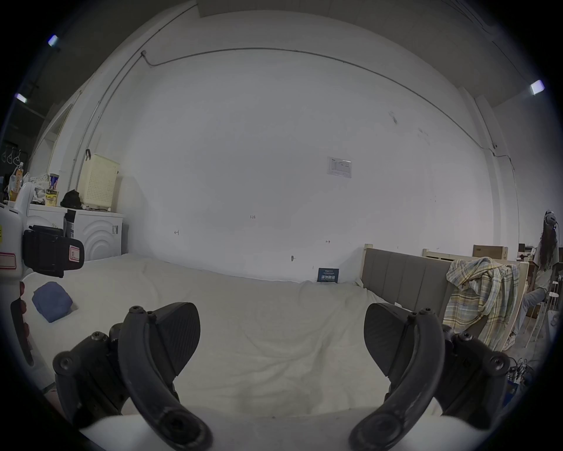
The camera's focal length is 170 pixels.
the depth at the surface at (338, 115)? [m] Round it. Answer: 1.3
Need to know the nearer one: the surface at (396, 151) or the surface at (326, 334). Answer: surface at (326, 334)
The surface at (347, 216) is how far from the camera? [m] Round it. Answer: 1.3
is the camera less than 1.7 m away from the surface at (168, 242) Answer: Yes
i need the depth for the surface at (251, 133)
[m] Round it. Answer: 1.3
How far off is the surface at (279, 329) from whoever took this picture? [m] Round it. Answer: 0.6
